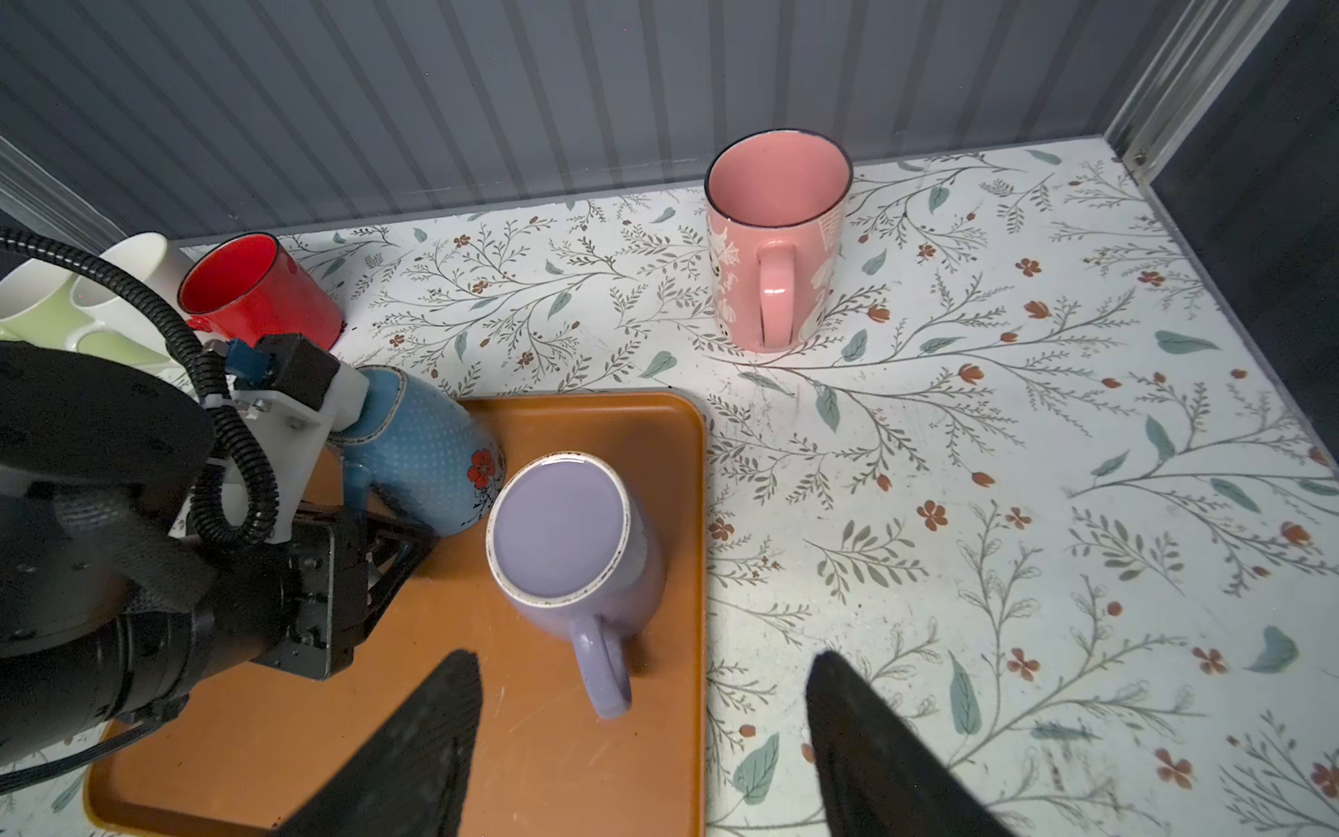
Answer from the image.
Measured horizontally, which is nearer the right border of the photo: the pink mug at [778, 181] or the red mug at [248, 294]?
the pink mug
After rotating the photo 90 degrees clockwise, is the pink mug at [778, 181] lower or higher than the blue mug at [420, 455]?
lower
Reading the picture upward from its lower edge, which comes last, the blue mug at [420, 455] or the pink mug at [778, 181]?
the pink mug
